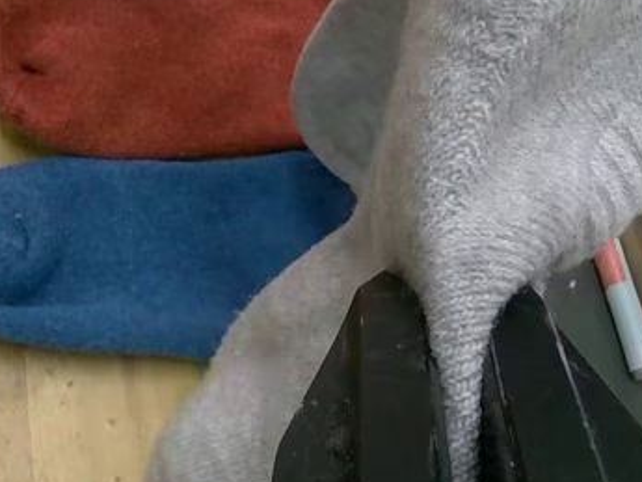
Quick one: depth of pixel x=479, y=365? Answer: Somewhere near 2.8 in.
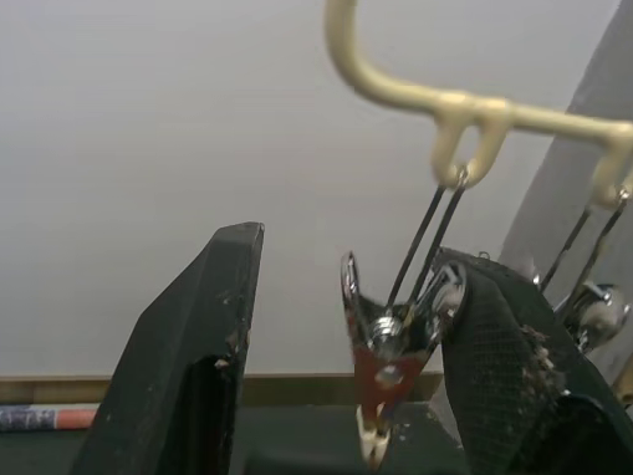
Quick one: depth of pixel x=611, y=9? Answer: Somewhere near 31.4 in.
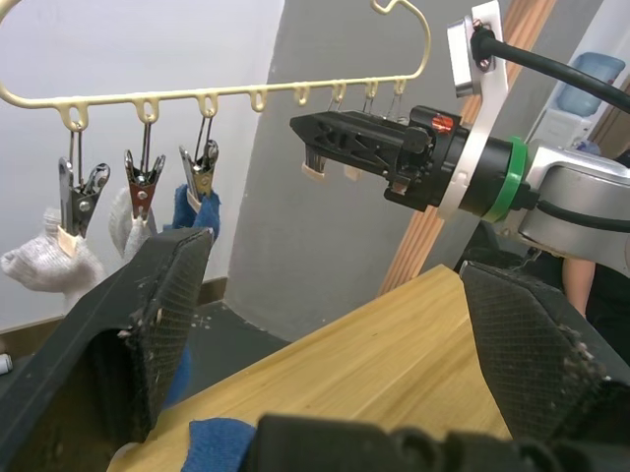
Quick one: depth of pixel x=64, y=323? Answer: Somewhere near 2.4 in.
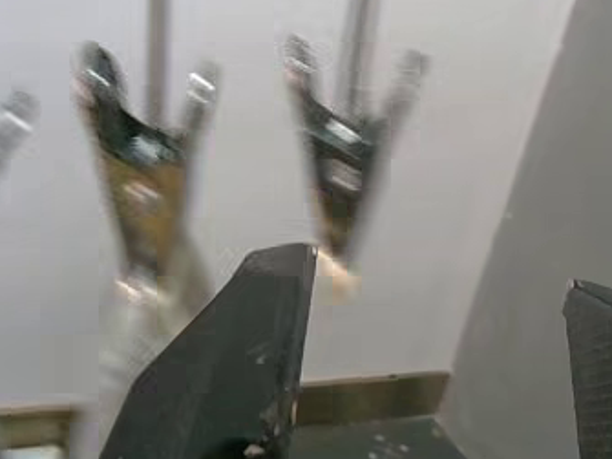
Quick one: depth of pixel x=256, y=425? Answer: Somewhere near 2.6 in.
